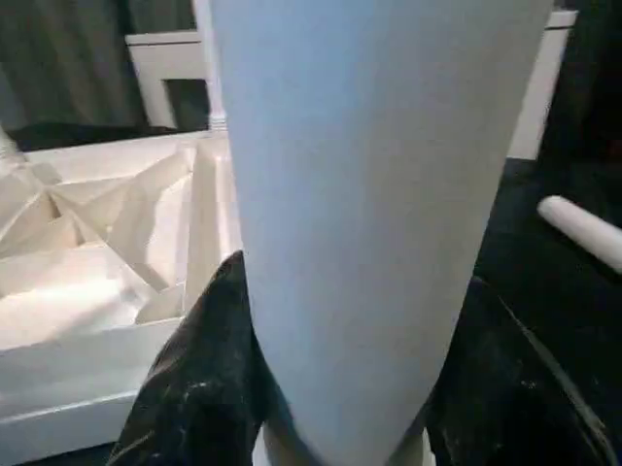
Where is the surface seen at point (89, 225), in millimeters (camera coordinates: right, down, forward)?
(-228, -12, 394)

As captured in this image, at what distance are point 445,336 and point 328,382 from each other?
2.2 cm

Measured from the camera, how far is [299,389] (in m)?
0.067

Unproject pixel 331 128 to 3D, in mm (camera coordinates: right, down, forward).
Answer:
(3, -13, 45)

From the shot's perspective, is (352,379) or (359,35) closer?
(359,35)

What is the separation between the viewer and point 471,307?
7.1cm

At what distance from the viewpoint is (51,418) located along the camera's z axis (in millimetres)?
202

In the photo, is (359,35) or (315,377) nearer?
(359,35)

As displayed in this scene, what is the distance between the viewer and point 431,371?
0.068 m

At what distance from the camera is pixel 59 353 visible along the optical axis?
0.213m

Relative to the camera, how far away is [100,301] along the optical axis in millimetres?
293

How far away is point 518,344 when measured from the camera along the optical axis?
2.44 inches

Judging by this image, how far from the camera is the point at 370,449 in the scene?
7.2 centimetres

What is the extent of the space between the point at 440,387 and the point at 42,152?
26.93 inches

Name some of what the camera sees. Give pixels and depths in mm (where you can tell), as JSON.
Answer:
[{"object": "loose leg", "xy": [583, 232]}, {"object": "held leg", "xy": [379, 194], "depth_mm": 48}, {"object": "tabletop", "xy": [525, 257]}]

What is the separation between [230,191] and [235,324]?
0.373 metres

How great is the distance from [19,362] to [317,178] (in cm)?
24.0
